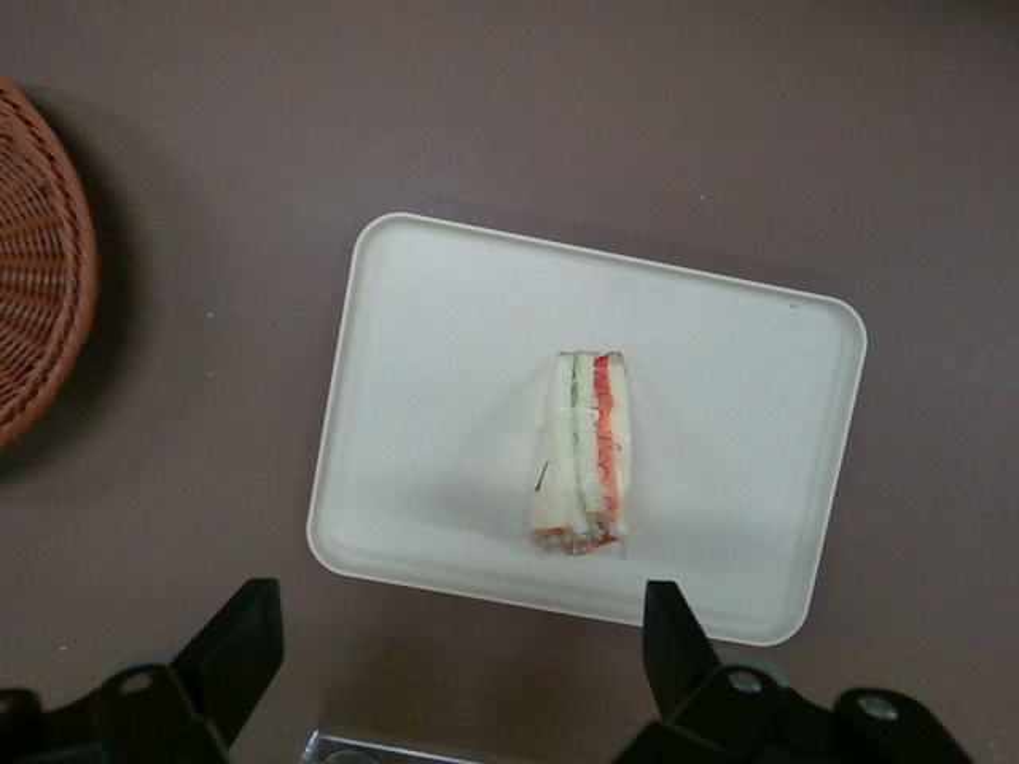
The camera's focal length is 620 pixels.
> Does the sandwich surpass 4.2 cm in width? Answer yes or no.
yes
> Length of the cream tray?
From one end to the other, the cream tray is roughly 38.4 cm.
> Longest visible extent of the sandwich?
The estimate for the length of the sandwich is 14.8 cm.
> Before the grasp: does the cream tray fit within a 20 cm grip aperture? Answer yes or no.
no
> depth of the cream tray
The camera is separated from the cream tray by 44.8 cm.
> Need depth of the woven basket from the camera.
The depth at the woven basket is 42.6 cm.
